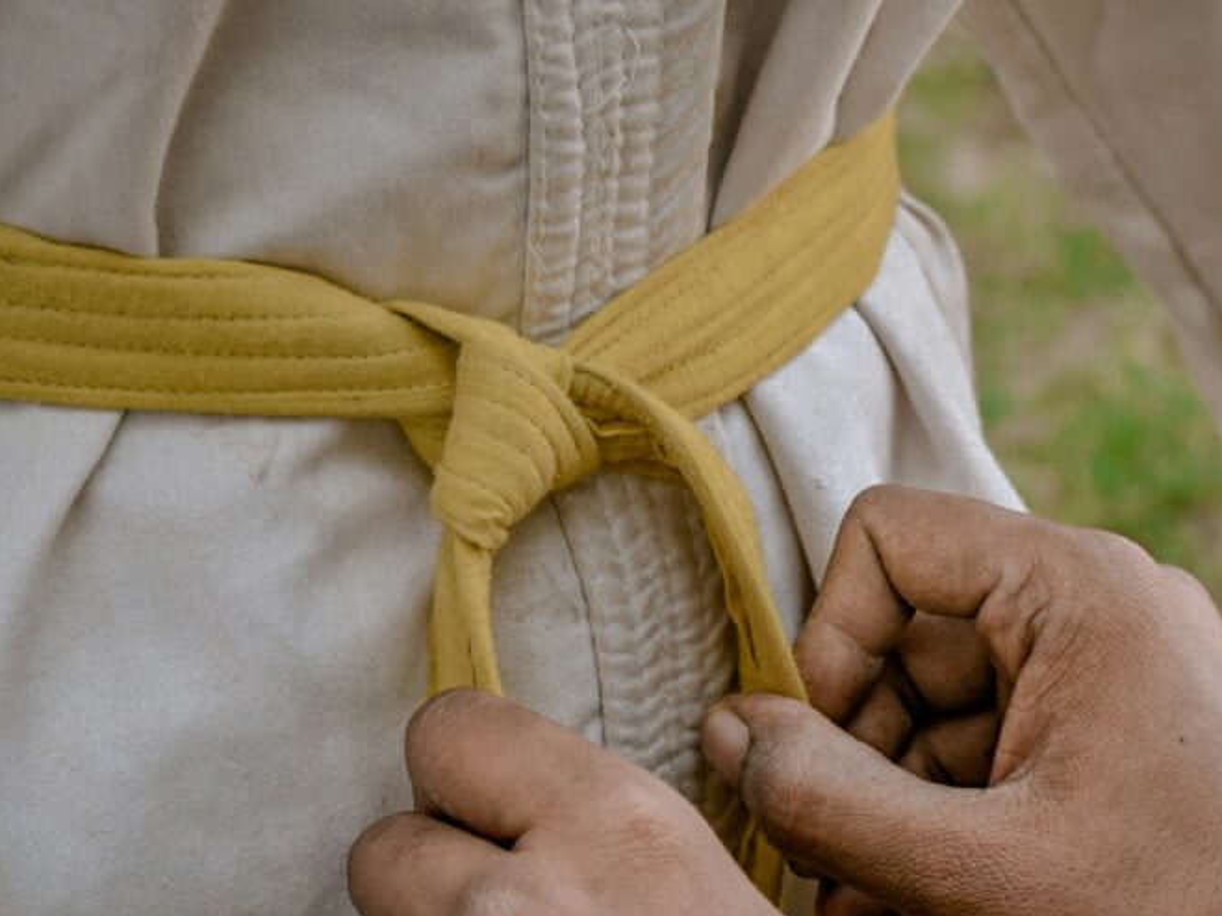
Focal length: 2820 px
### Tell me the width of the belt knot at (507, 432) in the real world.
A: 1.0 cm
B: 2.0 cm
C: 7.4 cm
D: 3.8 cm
D

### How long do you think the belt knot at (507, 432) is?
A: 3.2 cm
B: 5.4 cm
B

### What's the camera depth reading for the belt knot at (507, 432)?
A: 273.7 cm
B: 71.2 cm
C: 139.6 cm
B

